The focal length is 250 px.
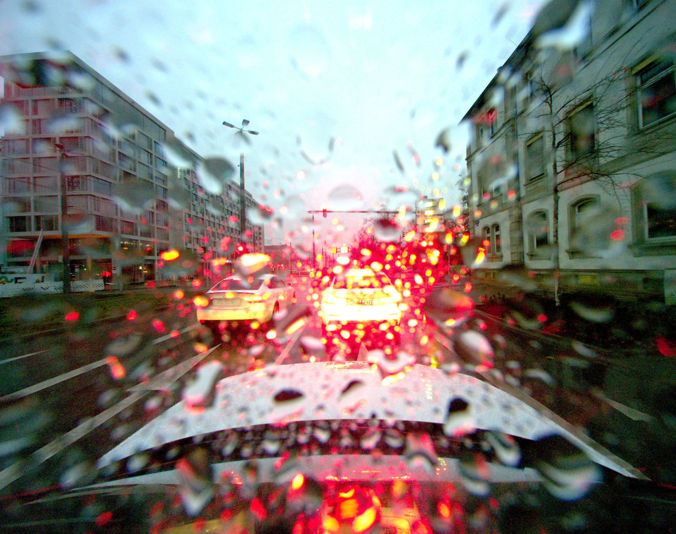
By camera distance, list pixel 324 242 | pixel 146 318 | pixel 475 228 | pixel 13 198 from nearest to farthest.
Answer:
pixel 146 318
pixel 475 228
pixel 13 198
pixel 324 242

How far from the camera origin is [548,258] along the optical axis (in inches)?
478

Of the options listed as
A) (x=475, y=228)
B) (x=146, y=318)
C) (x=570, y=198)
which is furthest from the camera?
(x=475, y=228)

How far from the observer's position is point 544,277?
12715 millimetres

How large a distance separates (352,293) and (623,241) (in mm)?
10221

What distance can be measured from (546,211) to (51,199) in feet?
210

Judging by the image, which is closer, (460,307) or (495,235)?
(460,307)

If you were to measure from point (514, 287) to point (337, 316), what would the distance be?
506 inches

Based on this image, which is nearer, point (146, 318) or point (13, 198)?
point (146, 318)

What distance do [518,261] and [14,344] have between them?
1873 cm

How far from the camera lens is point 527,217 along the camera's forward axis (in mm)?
13374

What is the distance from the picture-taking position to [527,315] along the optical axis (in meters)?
6.16

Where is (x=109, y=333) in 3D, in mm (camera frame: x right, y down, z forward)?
(-5672, 1643, 6164)

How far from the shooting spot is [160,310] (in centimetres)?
960

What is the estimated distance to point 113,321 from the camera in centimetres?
769

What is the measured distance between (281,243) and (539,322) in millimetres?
46361

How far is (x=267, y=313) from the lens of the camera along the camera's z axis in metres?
6.09

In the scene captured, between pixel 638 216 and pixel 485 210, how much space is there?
882 cm

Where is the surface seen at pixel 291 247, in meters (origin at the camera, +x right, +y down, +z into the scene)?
(-10.04, -3.57, 49.34)

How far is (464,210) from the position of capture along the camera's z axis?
16101mm

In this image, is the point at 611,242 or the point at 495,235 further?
the point at 495,235

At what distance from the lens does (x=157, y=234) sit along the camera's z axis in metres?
54.8

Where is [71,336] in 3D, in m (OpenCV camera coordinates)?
(-6.71, 1.73, 6.26)
